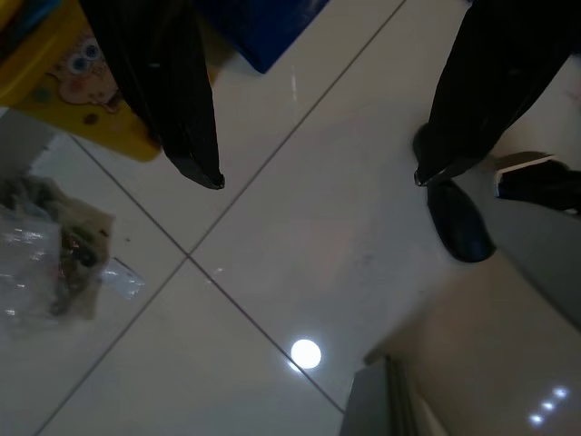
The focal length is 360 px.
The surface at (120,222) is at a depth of 565 mm.
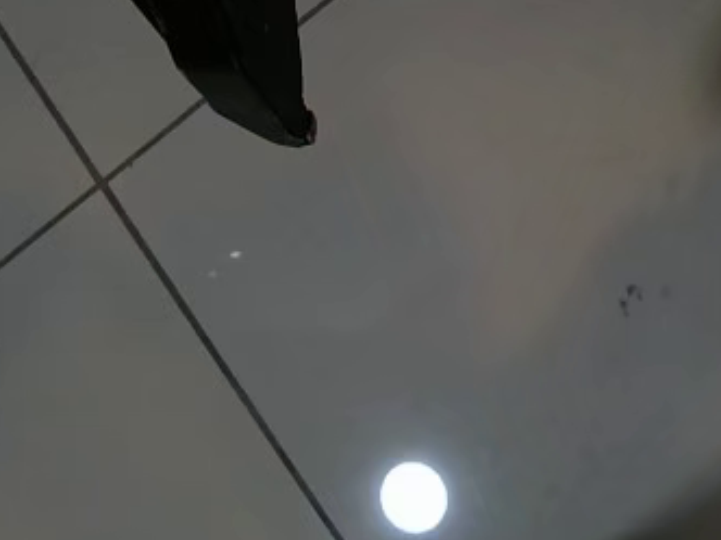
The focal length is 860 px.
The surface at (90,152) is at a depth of 455 mm.
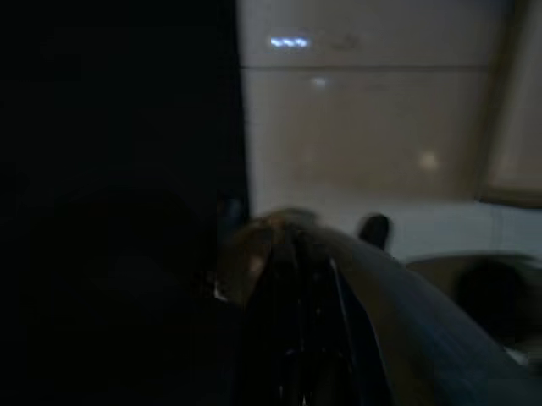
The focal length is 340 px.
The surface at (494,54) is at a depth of 759 mm.
